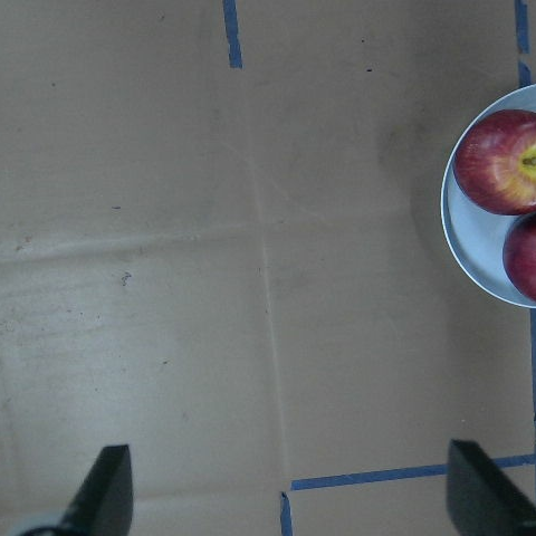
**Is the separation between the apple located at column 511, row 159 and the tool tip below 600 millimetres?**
Yes

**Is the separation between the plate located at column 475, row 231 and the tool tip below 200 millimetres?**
No

